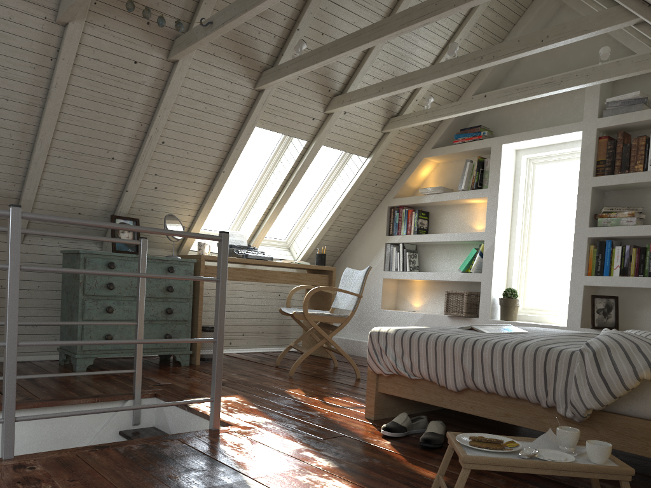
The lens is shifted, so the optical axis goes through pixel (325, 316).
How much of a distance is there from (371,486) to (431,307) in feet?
10.9

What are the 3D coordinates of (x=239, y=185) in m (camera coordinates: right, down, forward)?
(-0.71, -1.08, 4.58)

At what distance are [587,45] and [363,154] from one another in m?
1.75

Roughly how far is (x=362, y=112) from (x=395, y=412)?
96.3 inches

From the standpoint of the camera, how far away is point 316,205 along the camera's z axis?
16.6ft

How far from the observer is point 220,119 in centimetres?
370

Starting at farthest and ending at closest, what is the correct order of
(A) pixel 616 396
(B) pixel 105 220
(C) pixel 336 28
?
(B) pixel 105 220 → (C) pixel 336 28 → (A) pixel 616 396

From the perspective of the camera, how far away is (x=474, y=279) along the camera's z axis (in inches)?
172

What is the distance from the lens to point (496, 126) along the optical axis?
4.47 m

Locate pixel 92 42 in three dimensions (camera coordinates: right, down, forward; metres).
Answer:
(-1.24, -1.46, 2.98)

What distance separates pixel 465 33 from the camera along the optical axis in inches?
155

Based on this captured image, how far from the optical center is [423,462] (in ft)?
6.74

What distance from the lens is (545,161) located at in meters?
4.27

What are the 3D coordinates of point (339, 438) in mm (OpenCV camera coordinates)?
(59, 506, 2316)

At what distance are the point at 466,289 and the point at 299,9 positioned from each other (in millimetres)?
2475

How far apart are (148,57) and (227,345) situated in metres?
2.43

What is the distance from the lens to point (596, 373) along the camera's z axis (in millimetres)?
1779

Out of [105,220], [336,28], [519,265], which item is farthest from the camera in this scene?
[519,265]

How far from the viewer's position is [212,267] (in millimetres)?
4154

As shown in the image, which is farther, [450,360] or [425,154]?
[425,154]

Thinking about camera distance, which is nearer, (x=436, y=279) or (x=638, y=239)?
(x=638, y=239)

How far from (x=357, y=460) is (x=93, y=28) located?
259 centimetres

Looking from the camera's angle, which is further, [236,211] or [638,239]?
[236,211]
